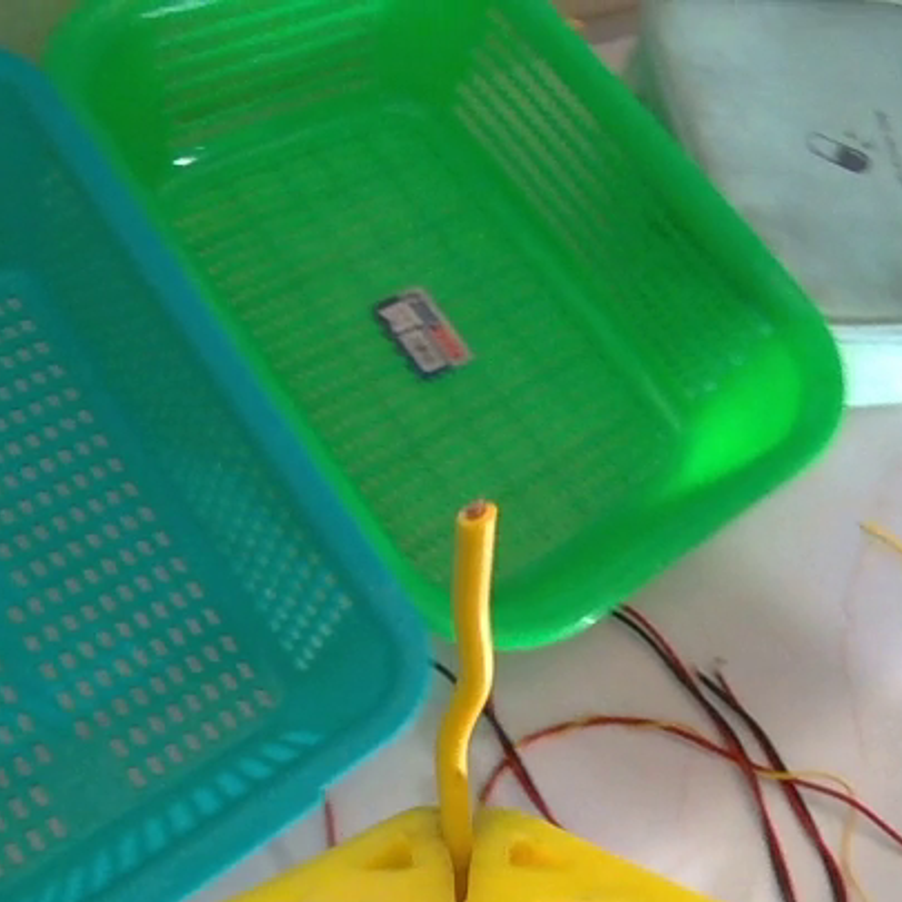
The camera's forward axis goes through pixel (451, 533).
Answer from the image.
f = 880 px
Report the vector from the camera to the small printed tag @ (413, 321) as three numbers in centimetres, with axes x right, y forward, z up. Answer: [-2.1, 49.0, 11.8]
